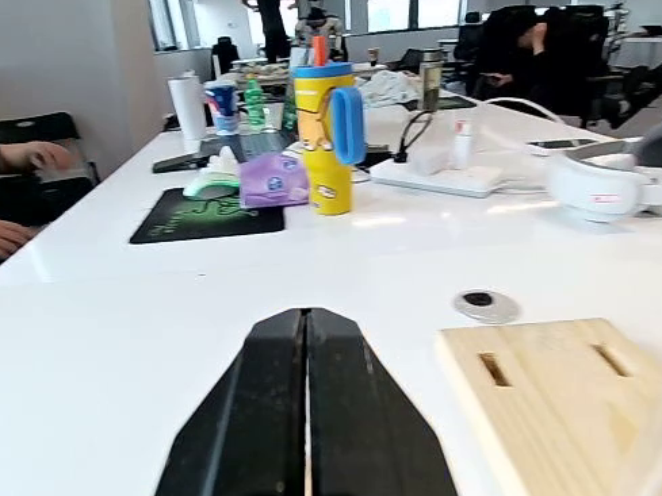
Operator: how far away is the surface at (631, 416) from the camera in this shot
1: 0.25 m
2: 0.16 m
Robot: 1: 0.25 m
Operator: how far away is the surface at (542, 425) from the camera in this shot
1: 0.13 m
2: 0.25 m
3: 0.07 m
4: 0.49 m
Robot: 2: 0.25 m
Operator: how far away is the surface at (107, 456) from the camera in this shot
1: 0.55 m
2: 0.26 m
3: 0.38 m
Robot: 2: 0.26 m
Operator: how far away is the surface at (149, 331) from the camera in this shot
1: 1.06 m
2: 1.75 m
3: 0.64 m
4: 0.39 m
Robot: 4: 0.39 m
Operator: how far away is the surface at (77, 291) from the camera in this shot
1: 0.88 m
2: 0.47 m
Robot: 2: 0.47 m
